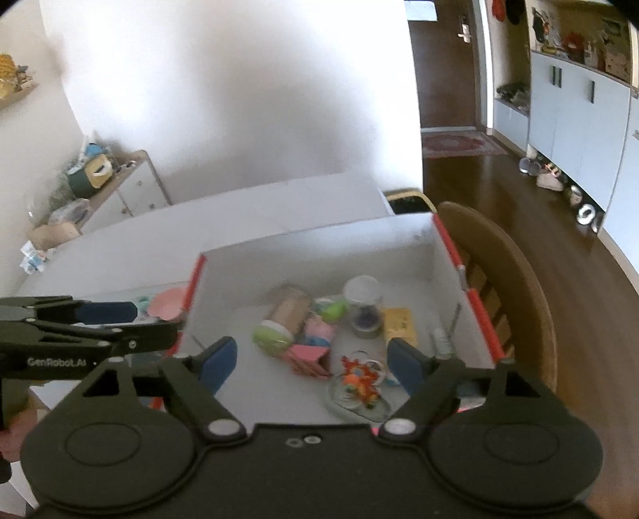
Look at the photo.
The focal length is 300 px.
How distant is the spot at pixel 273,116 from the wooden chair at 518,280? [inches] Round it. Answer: 42 inches
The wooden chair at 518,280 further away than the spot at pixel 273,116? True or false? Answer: false
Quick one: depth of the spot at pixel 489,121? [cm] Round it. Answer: 203 centimetres
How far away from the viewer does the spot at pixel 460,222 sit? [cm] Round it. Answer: 41 centimetres
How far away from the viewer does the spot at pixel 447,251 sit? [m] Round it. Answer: 0.26 metres
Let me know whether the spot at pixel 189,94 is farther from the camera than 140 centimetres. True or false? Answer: false
